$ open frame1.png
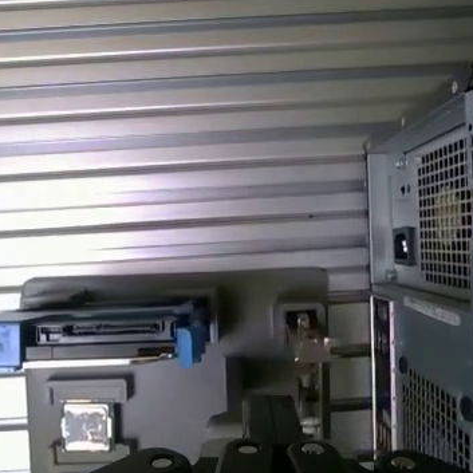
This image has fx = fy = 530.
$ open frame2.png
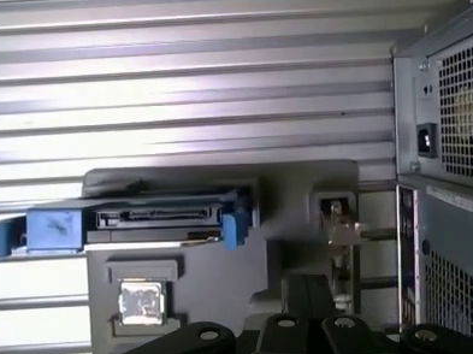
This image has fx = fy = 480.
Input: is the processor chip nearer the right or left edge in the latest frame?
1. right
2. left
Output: 2.
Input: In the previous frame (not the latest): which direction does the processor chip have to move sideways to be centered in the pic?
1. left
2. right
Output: 2.
